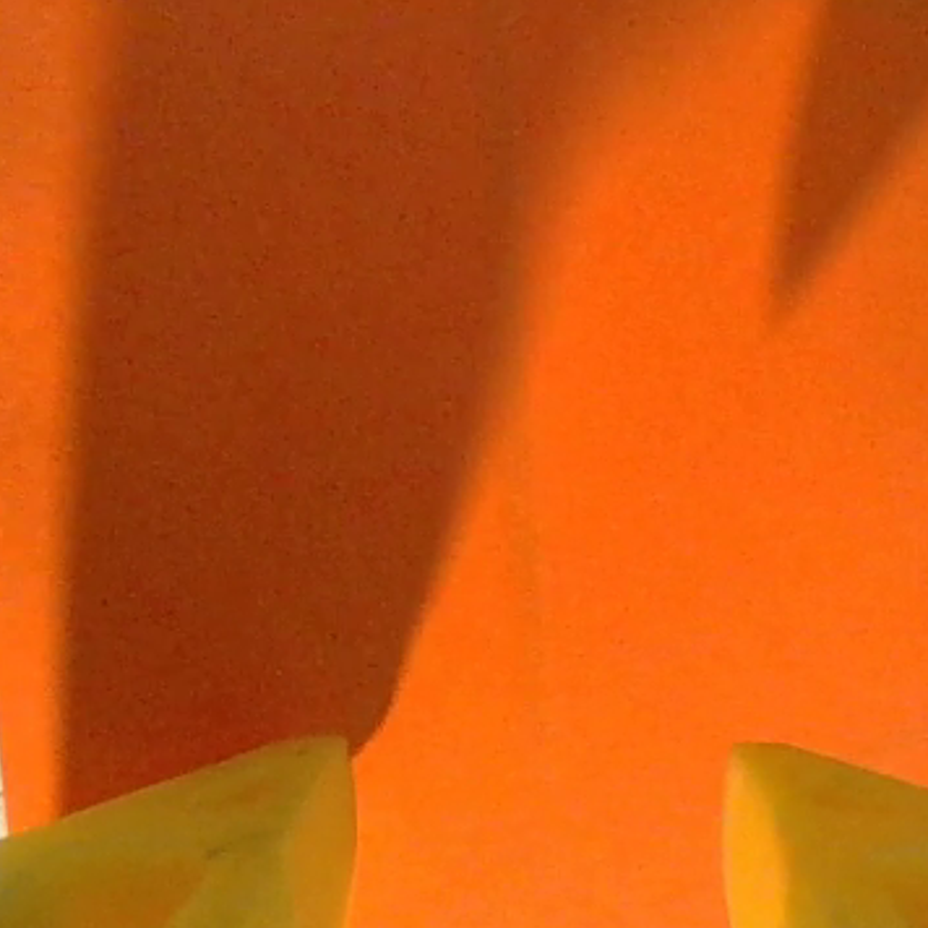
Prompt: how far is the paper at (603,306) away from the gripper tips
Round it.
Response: 5 centimetres

